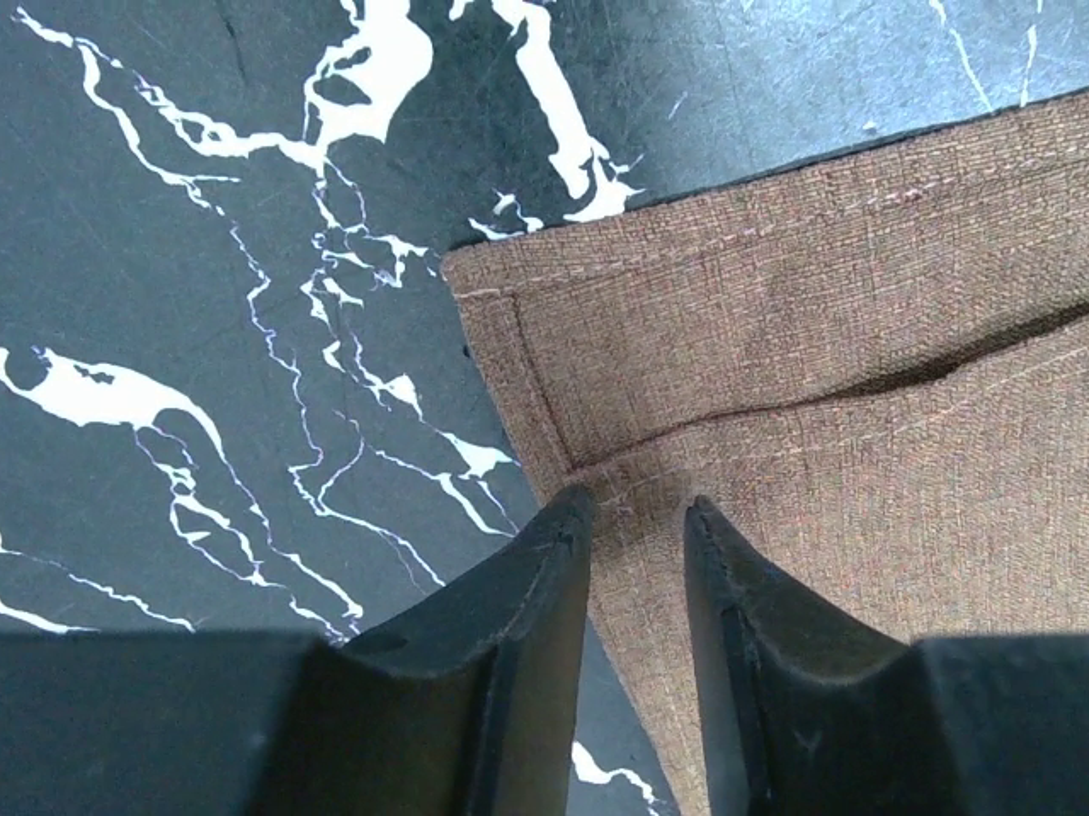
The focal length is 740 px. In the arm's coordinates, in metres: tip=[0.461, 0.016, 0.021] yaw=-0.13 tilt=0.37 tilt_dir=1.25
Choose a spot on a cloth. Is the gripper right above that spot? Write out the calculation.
Cloth: at (991, 344)
Going straight down, the gripper lands at: (632, 491)
Gap right in the image: about 0.070 m
Gap up in the image: about 0.030 m
Image right, in the arm's axes = (cos(yaw), sin(yaw)) = (cos(-0.13), sin(-0.13)) = (0.992, -0.130)
Image up, in the arm's axes = (-sin(yaw), cos(yaw)) = (0.130, 0.992)
Move = gap right * image right + gap up * image up = 0.070 * (0.992, -0.130) + 0.030 * (0.130, 0.992) = (0.073, 0.021) m
Goal = tip + move = (0.461, 0.016) + (0.073, 0.021) = (0.534, 0.037) m
Distance to move = sqrt(0.073^2 + 0.021^2) = 0.076 m
Lined up (within 0.02 m)? 0.076 >= 0.02, so no
